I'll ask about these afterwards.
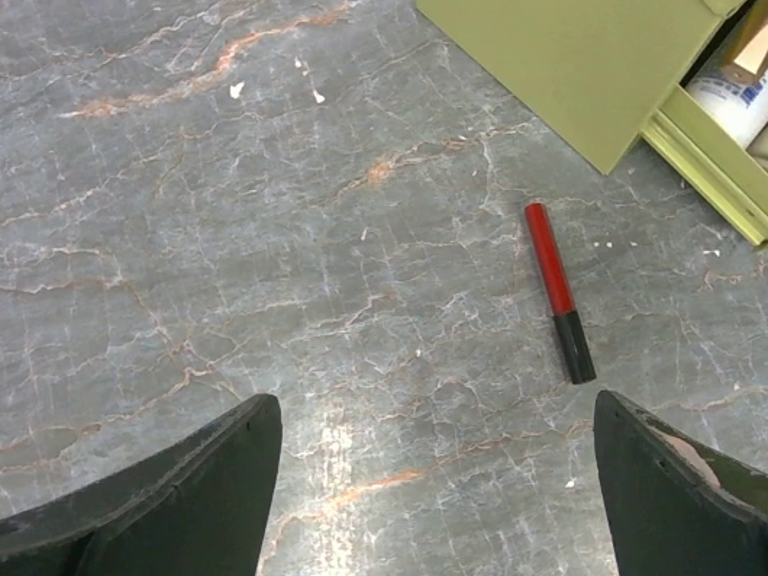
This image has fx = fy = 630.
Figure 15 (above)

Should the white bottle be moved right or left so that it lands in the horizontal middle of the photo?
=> left
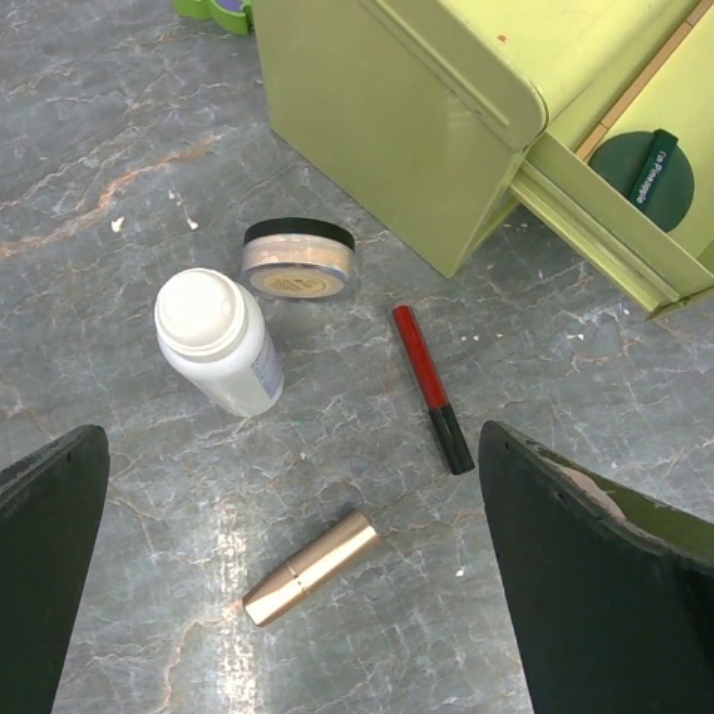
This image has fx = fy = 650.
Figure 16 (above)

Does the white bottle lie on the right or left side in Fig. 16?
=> left
